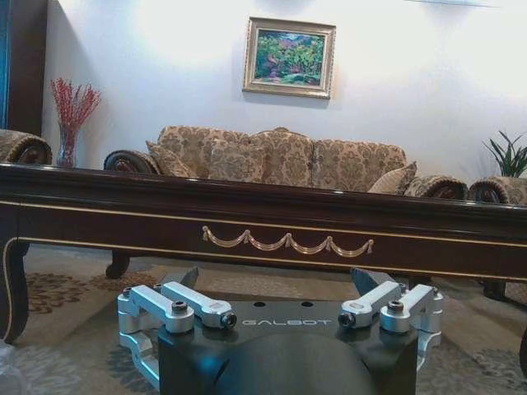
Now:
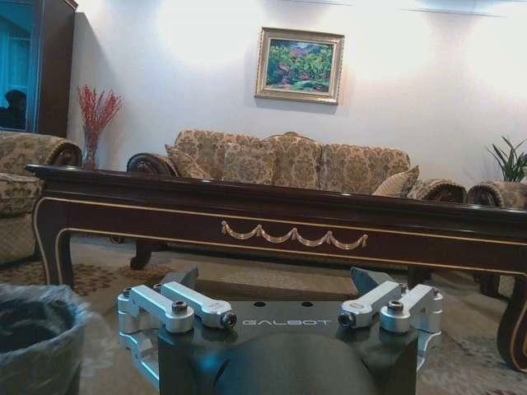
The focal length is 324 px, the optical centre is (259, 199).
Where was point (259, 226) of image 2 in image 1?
[247, 232]
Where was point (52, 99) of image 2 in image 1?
[23, 94]
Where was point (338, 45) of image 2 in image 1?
[330, 36]
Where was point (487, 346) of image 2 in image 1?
[505, 361]
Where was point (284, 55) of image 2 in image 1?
[273, 47]
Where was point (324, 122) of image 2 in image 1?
[316, 117]
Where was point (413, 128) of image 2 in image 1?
[408, 123]
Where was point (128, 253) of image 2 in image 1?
[105, 260]
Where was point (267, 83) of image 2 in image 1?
[255, 76]
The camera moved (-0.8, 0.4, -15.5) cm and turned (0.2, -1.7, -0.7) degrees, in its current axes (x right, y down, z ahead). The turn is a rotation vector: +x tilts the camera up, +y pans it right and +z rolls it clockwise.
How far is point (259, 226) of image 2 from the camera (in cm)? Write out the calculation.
Same point in image 1: (247, 232)
Lens distortion: small
Without the rotation = (247, 232) rotated by (-0.2, 1.7, 0.7) degrees = (256, 233)
Disparity in y = 233 - 226 = 7 px, too small to triangulate
Depth: about 102.1 cm
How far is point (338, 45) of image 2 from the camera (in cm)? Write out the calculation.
Same point in image 1: (330, 36)
Lens distortion: small
Without the rotation = (330, 36) rotated by (-0.2, 1.7, 0.7) degrees = (342, 37)
Disparity in y = 37 - 45 = -8 px, too small to triangulate
Depth: about 304.9 cm
